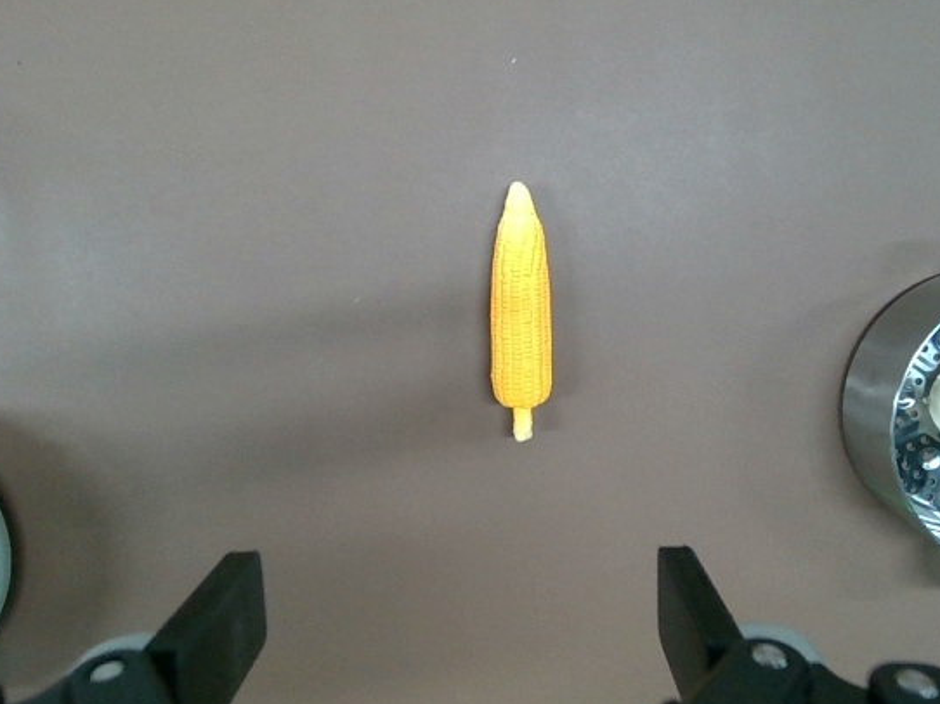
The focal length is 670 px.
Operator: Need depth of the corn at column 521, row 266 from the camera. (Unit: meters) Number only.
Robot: 0.527
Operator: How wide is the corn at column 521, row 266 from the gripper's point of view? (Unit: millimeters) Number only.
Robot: 47
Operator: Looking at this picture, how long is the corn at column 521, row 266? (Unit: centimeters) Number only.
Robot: 21.0
